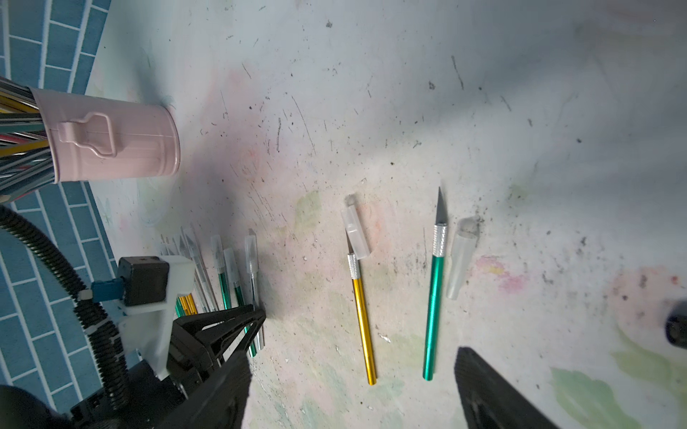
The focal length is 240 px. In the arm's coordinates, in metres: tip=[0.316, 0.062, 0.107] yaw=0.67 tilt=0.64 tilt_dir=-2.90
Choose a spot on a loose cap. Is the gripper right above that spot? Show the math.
Loose cap: pixel (460, 260)
Where the gripper would land: (424, 272)
Offset right in the picture: about 0.024 m
Offset up in the picture: about 0.017 m
Picture right, in the arm's axes = (cos(yaw), sin(yaw)) = (cos(0.67), sin(0.67)) = (0.784, 0.621)
Picture up, in the arm's axes = (-sin(yaw), cos(yaw)) = (-0.621, 0.784)
Move = offset right * picture right + offset up * picture up = 0.024 * (0.784, 0.621) + 0.017 * (-0.621, 0.784) = (0.008, 0.028) m
Goal = tip + move = (0.316, 0.062) + (0.008, 0.028) = (0.324, 0.090) m
Distance to move = sqrt(0.008^2 + 0.028^2) = 0.029 m
Lined up (within 0.02 m)? 0.029 >= 0.02, so no
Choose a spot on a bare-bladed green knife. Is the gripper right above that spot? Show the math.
Bare-bladed green knife: pixel (433, 297)
Where the gripper would land: (424, 272)
Offset right in the picture: about 0.008 m
Offset up in the picture: about -0.014 m
Picture right, in the arm's axes = (cos(yaw), sin(yaw)) = (cos(0.67), sin(0.67)) = (0.784, 0.621)
Picture up, in the arm's axes = (-sin(yaw), cos(yaw)) = (-0.621, 0.784)
Move = offset right * picture right + offset up * picture up = 0.008 * (0.784, 0.621) + (-0.014) * (-0.621, 0.784) = (0.015, -0.006) m
Goal = tip + move = (0.316, 0.062) + (0.015, -0.006) = (0.331, 0.056) m
Distance to move = sqrt(0.015^2 + (-0.006)^2) = 0.016 m
Lined up (within 0.02 m)? 0.016 < 0.02, so yes
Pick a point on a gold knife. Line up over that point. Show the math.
Gold knife: pixel (362, 315)
Where the gripper would land: (424, 272)
Offset right in the picture: about -0.050 m
Offset up in the picture: about -0.048 m
Picture right, in the arm's axes = (cos(yaw), sin(yaw)) = (cos(0.67), sin(0.67)) = (0.784, 0.621)
Picture up, in the arm's axes = (-sin(yaw), cos(yaw)) = (-0.621, 0.784)
Move = offset right * picture right + offset up * picture up = -0.050 * (0.784, 0.621) + (-0.048) * (-0.621, 0.784) = (-0.009, -0.069) m
Goal = tip + move = (0.316, 0.062) + (-0.009, -0.069) = (0.307, -0.007) m
Distance to move = sqrt((-0.009)^2 + (-0.069)^2) = 0.070 m
Lined up already (within 0.02 m)? 0.070 >= 0.02, so no
